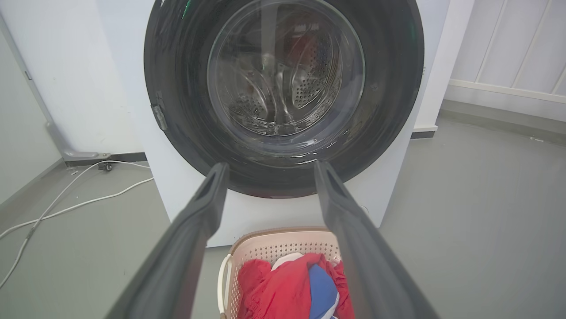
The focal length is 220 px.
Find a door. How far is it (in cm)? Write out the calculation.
Pixel: (177, 111)
Endpoints: (150, 99), (414, 99)
Size in the image = 414 − 150 = 264 px
Real size ≈ 48.0 cm
Depth = focal length × real size ÷ size in the image = 220 × 48.0 ÷ 264 = 40.0 cm
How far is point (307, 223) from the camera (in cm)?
61.7
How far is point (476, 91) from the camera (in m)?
1.51
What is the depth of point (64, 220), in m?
0.76
